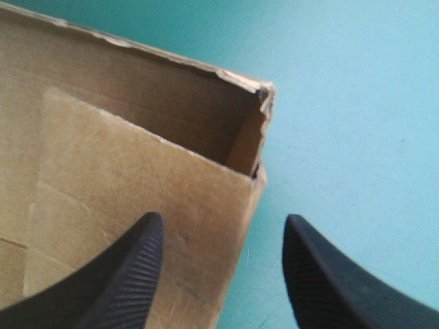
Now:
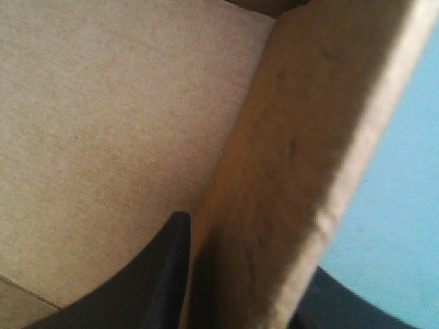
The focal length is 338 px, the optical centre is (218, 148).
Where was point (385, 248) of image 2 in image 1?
hidden
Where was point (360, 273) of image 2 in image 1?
hidden
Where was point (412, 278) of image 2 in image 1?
hidden
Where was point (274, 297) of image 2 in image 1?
on the gripper
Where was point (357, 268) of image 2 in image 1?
hidden
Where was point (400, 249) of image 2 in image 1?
hidden
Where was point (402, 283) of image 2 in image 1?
hidden
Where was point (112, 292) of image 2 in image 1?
on the gripper
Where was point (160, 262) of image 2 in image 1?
on the gripper
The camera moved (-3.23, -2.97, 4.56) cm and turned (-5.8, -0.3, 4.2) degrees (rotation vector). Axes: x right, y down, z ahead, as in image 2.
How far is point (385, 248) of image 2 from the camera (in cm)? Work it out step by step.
Match in image 1: hidden, so can't triangulate
Depth: about 22.5 cm
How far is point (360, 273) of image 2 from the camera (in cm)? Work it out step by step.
Match in image 1: hidden, so can't triangulate
Depth: about 22.7 cm
